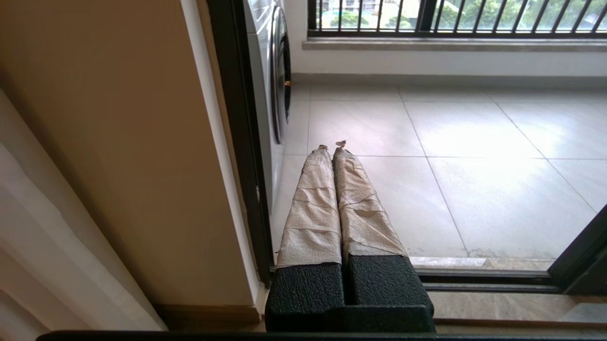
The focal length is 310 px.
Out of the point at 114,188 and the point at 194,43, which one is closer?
the point at 194,43

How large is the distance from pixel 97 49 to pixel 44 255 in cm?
45.2

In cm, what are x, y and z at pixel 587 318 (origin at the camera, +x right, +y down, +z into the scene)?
(82.7, 41.7, 89.2)

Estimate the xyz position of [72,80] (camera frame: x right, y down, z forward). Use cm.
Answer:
(-40.9, -16.8, 54.0)

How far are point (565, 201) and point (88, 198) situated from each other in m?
1.784

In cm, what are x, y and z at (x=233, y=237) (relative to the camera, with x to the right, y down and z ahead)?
(-17.5, 15.6, 76.3)

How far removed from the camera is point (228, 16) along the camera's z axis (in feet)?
1.733

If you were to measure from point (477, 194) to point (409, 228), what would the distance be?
0.390 m

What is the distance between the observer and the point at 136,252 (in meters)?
0.860

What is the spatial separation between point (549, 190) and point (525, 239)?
35.8 centimetres

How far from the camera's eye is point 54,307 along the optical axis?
2.243ft

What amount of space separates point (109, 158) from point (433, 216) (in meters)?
1.186

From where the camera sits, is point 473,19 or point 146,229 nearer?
point 146,229

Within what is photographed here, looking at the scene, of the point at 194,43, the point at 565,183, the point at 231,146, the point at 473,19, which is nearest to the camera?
the point at 194,43

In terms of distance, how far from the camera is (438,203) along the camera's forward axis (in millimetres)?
1363

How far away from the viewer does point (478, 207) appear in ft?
4.376

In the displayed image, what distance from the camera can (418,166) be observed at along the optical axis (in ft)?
5.114

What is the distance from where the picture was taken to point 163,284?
95.0 cm

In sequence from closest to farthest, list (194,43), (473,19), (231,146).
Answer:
(194,43) → (231,146) → (473,19)

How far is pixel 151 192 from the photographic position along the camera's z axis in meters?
0.697

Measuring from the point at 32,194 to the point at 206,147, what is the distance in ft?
1.180

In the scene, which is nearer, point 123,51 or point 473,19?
point 123,51

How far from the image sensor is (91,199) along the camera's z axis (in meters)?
0.744
